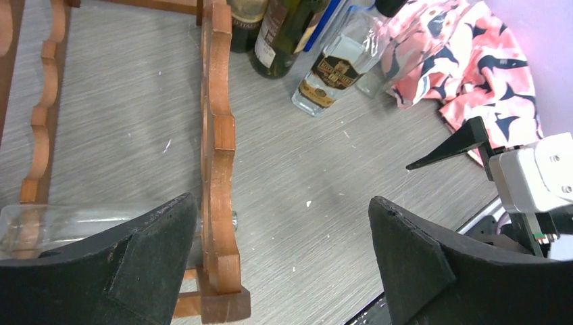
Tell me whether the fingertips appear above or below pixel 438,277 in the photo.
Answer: above
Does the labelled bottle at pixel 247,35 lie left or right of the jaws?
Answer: left
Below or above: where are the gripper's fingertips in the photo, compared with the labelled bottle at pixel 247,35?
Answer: below
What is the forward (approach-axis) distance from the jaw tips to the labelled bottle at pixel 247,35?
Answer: 0.380 m
